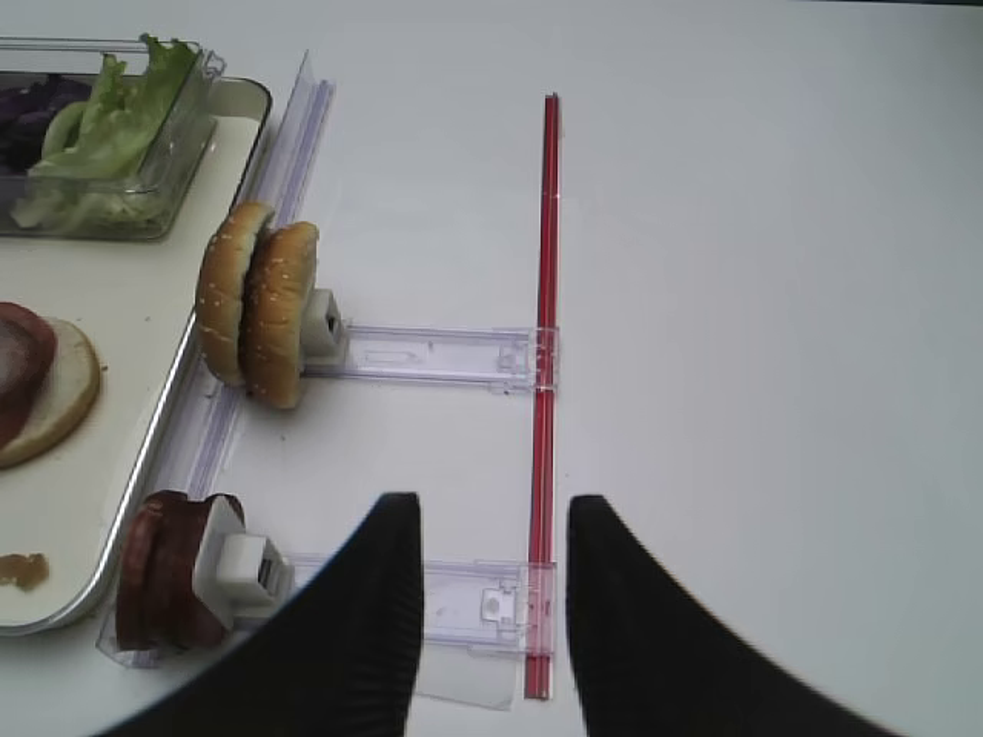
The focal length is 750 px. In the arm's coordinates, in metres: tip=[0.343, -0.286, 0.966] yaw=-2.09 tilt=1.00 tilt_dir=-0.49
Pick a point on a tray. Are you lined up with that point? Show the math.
Tray: pixel (128, 292)
Spot straight below the gripper: (508, 728)
Gap right in the picture ≈ -0.215 m
Gap up in the picture ≈ 0.224 m
Picture right, in the arm's axes = (cos(yaw), sin(yaw)) = (cos(-2.09), sin(-2.09)) = (-0.496, -0.868)
Picture up, in the arm's axes = (-sin(yaw), cos(yaw)) = (0.868, -0.496)
Move = gap right × picture right + gap up × picture up = -0.215 × (-0.496, -0.868) + 0.224 × (0.868, -0.496) = (0.301, 0.076) m
Goal = tip + move = (0.343, -0.286) + (0.301, 0.076) = (0.644, -0.210) m
Length of the move = √(0.301² + 0.076²) = 0.310 m
Lined up (within 0.02 m)? 0.310 ≥ 0.02, so no
